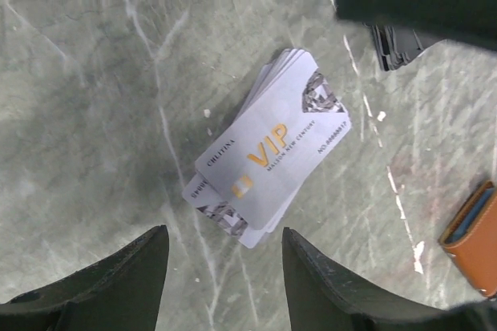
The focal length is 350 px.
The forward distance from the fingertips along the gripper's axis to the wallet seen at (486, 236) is 0.084 m.
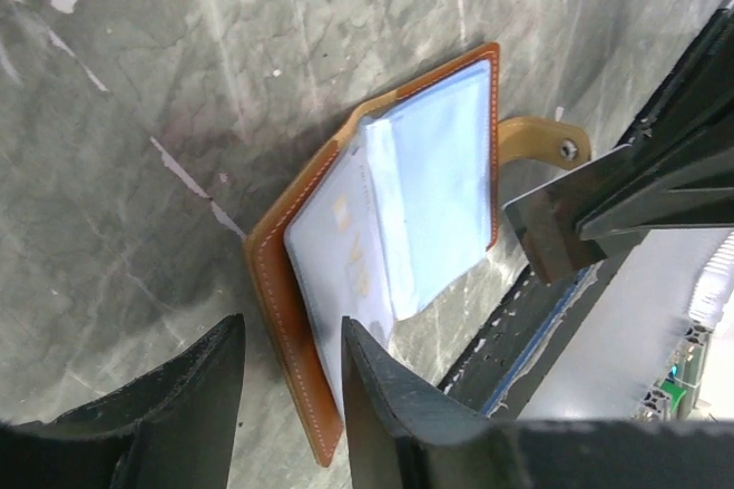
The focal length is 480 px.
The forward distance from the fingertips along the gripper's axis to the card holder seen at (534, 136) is 0.114 m.
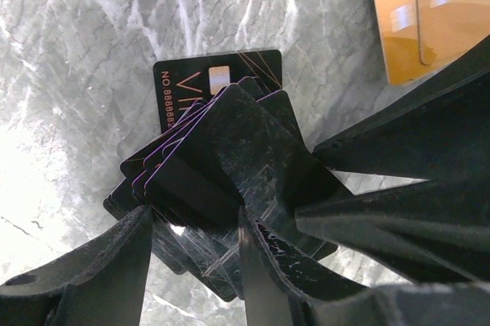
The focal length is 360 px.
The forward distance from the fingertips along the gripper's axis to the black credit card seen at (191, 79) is 0.039 m.
